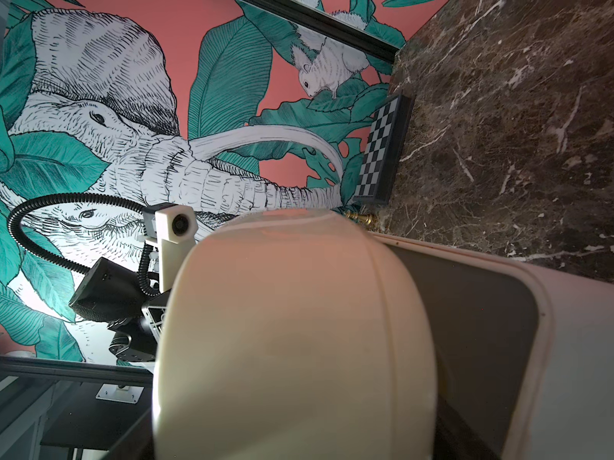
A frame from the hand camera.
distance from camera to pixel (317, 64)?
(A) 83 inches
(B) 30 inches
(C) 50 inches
(B)
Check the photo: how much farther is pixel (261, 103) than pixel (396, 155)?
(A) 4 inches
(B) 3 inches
(A)
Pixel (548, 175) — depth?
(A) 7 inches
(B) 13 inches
(B)
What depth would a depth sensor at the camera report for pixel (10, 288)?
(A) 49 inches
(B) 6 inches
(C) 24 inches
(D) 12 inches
(C)
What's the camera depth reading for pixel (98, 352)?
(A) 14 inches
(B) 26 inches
(B)
